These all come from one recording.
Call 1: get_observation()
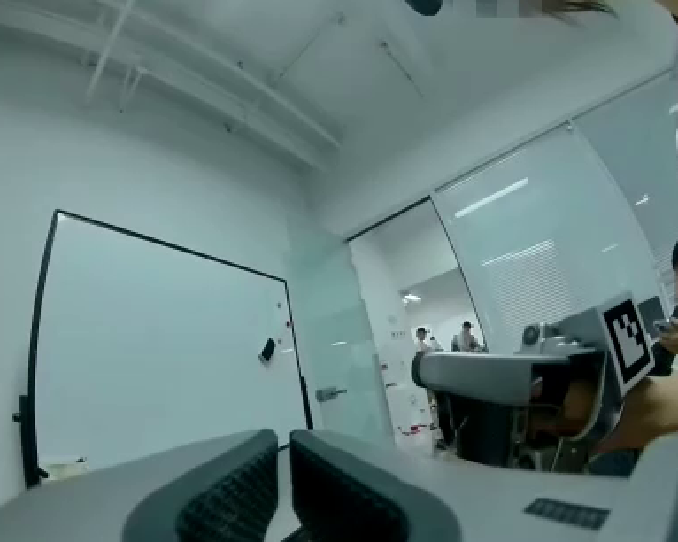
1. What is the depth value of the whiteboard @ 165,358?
663 millimetres.
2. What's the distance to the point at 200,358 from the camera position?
779 millimetres.
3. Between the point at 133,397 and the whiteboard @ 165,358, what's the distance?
154 millimetres.
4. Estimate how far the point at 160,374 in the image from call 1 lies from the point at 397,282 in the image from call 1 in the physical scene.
1957 millimetres.
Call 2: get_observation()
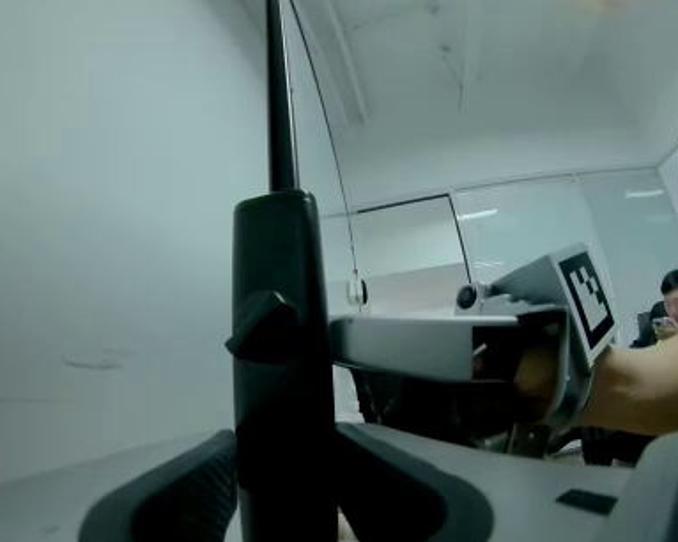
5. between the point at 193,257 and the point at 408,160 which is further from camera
The point at 408,160.
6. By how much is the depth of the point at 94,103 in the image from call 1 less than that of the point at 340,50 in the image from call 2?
667 millimetres.
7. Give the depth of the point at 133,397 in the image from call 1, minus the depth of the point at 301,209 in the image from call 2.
427 millimetres.
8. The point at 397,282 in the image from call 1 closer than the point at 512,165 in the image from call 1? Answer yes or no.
No.
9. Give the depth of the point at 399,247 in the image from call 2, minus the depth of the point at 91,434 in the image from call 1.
1959 millimetres.
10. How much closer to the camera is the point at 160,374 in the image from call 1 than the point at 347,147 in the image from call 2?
1841 millimetres.
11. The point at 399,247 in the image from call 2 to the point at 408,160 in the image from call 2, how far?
773 millimetres.
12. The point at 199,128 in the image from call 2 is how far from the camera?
731 millimetres.
